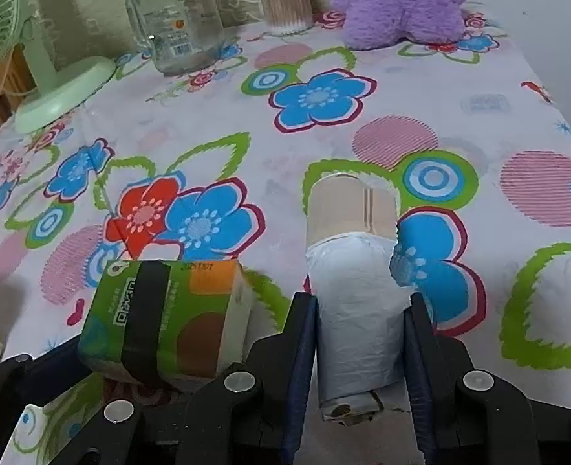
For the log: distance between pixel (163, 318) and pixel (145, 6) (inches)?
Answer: 13.6 inches
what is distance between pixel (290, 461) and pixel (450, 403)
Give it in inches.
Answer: 1.4 inches
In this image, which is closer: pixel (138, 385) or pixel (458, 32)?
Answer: pixel (138, 385)
